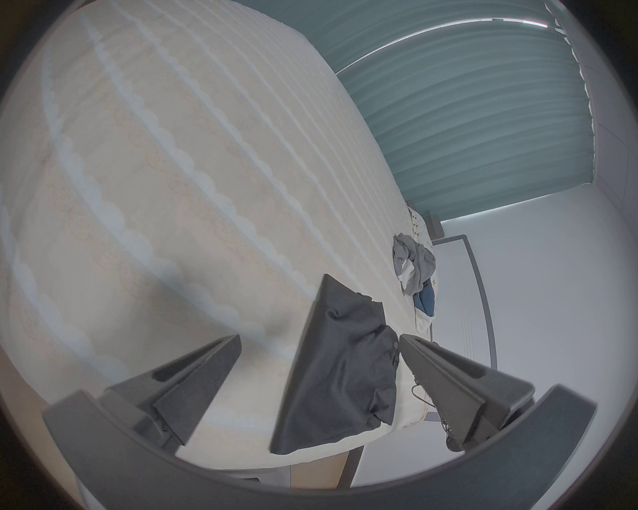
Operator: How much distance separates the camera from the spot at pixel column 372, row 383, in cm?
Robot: I'd say 25.3 cm.
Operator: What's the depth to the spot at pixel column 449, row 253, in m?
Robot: I'd estimate 1.289 m.
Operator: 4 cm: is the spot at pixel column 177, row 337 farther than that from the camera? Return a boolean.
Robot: true
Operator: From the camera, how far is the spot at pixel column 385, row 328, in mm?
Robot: It's roughly 307 mm from the lens.
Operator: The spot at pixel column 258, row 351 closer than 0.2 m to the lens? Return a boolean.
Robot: true
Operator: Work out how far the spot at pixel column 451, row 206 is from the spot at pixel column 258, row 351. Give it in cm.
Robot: approx 203.2 cm
